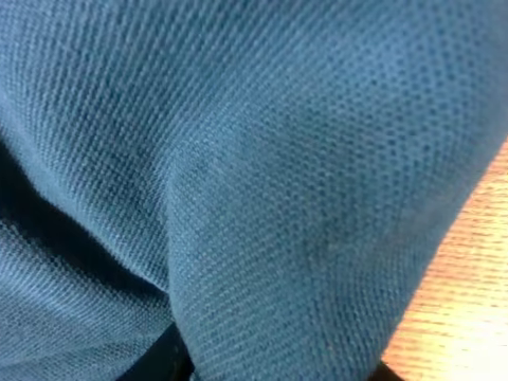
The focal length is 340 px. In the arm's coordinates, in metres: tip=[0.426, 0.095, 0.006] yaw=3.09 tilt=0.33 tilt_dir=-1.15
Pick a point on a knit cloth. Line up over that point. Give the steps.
Knit cloth: at (212, 158)
Going straight down, the gripper lands at: (265, 315)
Gap right in the picture ≈ -0.011 m
Gap up in the picture ≈ 0.043 m
Picture right, in the arm's axes = (cos(yaw), sin(yaw)) = (cos(3.09), sin(3.09)) = (-0.999, 0.052)
Picture up, in the arm's axes = (-sin(yaw), cos(yaw)) = (-0.052, -0.999)
Move = gap right · picture right + gap up · picture up = -0.011 · (-0.999, 0.052) + 0.043 · (-0.052, -0.999) = (0.009, -0.044) m
Goal = tip + move = (0.426, 0.095) + (0.009, -0.044) = (0.435, 0.051) m
Distance to move = √(0.009² + (-0.044)²) = 0.045 m
Lined up before the move (within 0.02 m)? 0.045 ≥ 0.02, so no
